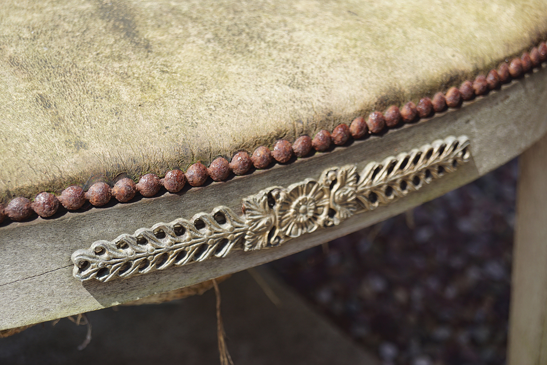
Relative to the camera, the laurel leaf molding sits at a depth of 0.319 meters.
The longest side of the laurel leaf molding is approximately 0.199 meters.
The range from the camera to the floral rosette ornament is 0.327 meters.
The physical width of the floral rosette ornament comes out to 0.030 meters.
